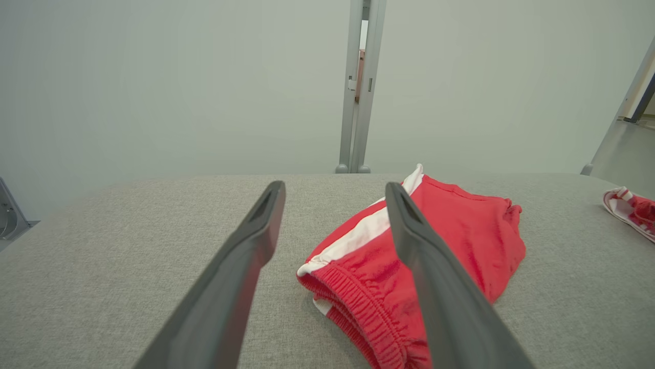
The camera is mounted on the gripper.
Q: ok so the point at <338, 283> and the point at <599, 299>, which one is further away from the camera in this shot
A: the point at <599, 299>
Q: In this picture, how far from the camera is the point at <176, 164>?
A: 71.7cm
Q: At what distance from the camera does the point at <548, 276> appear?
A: 25.8cm
